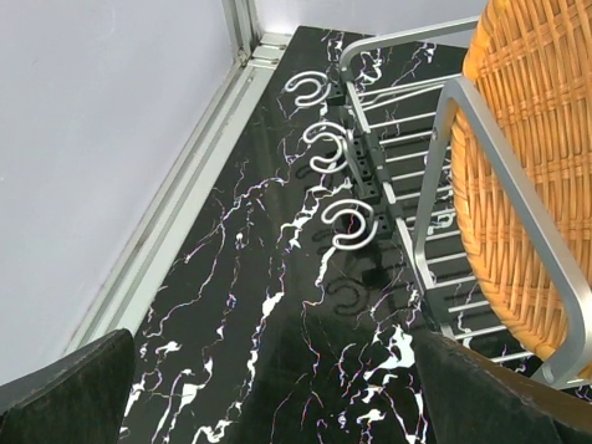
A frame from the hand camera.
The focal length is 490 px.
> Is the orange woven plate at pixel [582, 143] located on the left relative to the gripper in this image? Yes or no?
no
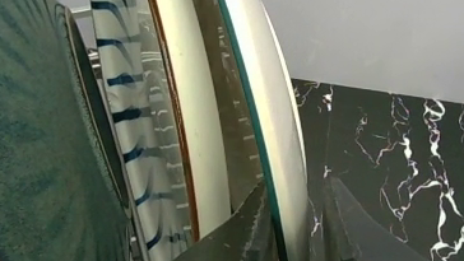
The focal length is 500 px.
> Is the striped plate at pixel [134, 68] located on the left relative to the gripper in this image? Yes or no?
yes
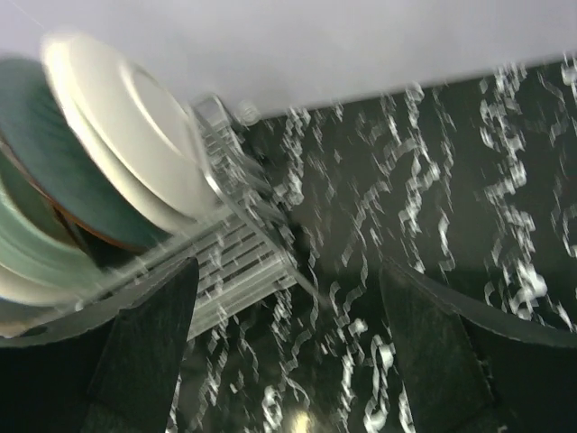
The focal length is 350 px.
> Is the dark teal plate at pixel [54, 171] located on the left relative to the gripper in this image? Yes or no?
yes
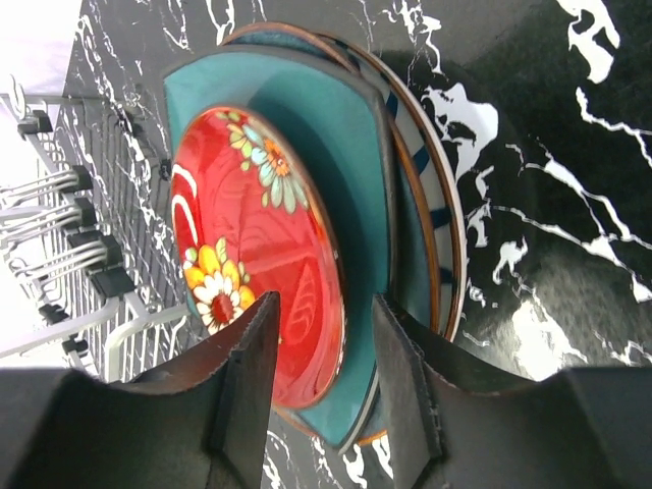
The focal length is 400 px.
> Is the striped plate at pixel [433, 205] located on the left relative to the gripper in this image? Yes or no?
no
